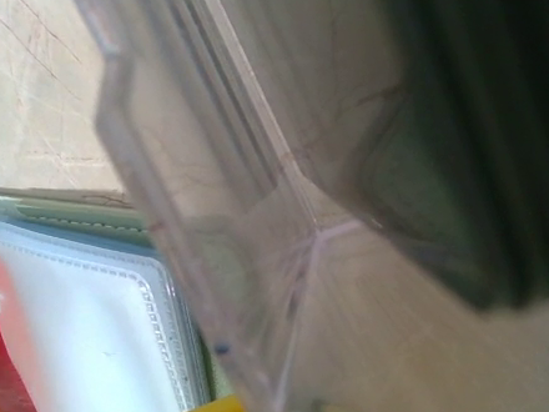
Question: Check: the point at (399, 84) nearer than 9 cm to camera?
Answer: Yes.

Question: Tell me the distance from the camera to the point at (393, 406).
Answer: About 7.6 cm.

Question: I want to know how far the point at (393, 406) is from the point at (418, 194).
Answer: About 3.4 cm.

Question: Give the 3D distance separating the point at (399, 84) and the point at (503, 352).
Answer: About 4.2 cm.

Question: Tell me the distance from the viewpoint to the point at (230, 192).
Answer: About 8.2 cm.

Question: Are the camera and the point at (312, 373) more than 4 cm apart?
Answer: Yes.

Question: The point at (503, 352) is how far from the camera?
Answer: About 7.1 cm.

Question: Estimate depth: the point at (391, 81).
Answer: About 6.4 cm.

